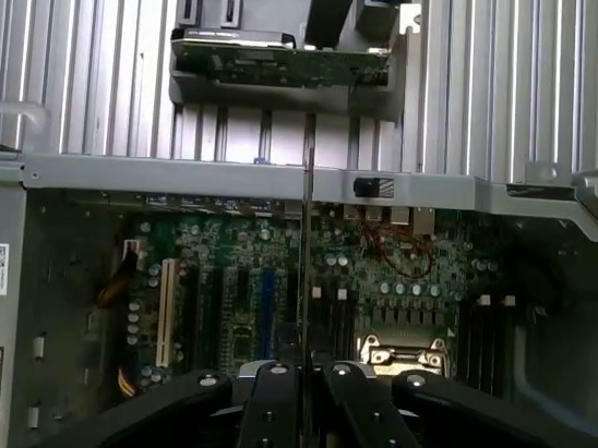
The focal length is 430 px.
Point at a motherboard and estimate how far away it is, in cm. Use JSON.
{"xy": [213, 301], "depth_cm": 35.2}
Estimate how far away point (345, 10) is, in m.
0.32
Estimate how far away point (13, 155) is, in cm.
21.3
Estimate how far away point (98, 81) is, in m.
0.38
